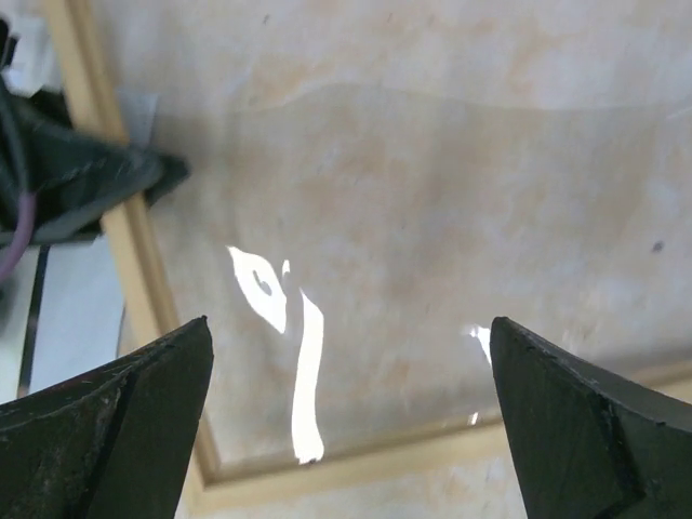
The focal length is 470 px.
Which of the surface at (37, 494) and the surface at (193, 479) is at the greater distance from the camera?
the surface at (193, 479)
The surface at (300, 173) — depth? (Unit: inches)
It's about 12.2 inches away.
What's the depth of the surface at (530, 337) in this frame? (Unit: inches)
About 4.7 inches from the camera.
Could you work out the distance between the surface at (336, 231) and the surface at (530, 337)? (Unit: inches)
Around 7.8 inches.
